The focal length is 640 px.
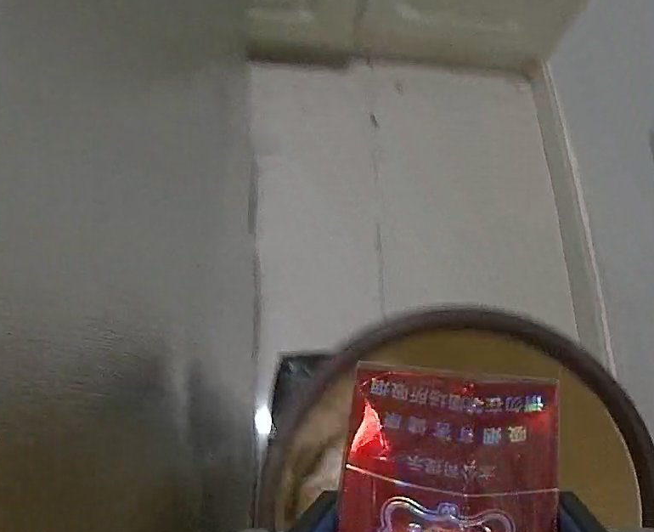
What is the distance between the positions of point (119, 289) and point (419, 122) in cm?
86.1

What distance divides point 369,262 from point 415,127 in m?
0.28

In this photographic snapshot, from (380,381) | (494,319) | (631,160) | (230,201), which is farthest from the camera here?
(631,160)

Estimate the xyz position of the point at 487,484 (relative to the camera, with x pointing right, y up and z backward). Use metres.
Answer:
(0.034, -0.047, -0.127)

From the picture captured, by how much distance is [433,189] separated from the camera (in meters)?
1.03

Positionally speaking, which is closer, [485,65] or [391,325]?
[391,325]

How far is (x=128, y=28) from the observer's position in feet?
0.98

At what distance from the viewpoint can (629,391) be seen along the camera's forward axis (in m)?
0.80

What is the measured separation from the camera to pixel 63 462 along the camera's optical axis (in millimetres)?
211

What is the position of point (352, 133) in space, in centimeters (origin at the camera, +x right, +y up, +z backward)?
(3.9, 22.5, -105.9)

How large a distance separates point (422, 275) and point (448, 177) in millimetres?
191

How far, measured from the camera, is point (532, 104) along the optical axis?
112.9 cm

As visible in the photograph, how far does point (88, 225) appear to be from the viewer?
25.8 cm

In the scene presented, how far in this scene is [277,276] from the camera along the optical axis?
0.94m

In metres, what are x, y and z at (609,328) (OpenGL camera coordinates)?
(0.415, -0.086, -0.866)

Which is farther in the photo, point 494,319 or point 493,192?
point 493,192

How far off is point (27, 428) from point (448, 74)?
1082 mm

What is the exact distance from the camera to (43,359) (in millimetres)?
205

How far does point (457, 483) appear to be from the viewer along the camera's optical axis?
0.13m

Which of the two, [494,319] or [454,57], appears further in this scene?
[454,57]

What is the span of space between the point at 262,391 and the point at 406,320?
54.0 centimetres

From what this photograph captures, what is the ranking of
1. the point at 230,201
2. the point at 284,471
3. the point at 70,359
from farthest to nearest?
the point at 230,201 > the point at 284,471 > the point at 70,359

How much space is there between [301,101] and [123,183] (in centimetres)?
80.2
